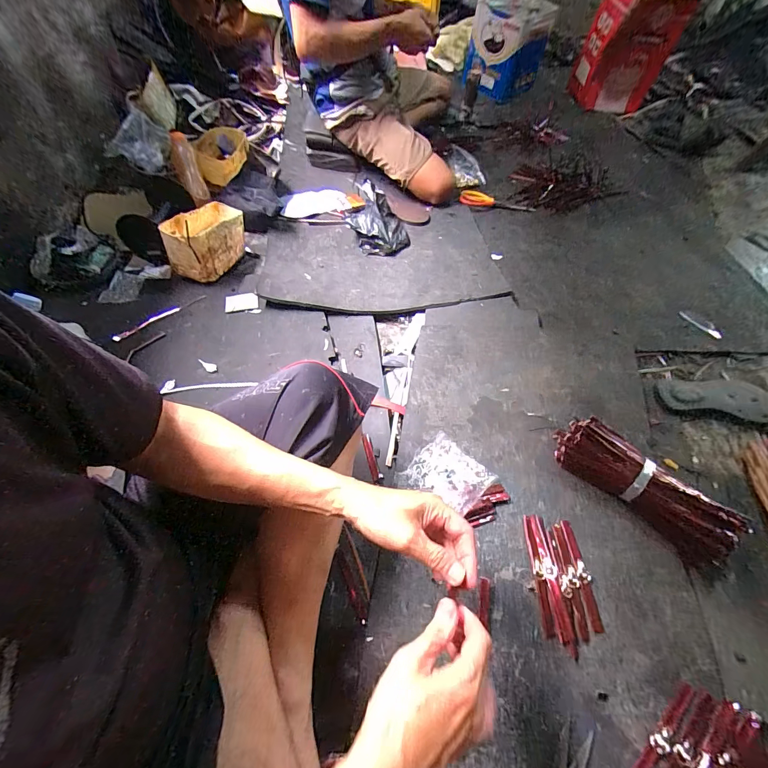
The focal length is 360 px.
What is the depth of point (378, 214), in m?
0.976
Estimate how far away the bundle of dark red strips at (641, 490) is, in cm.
55.5
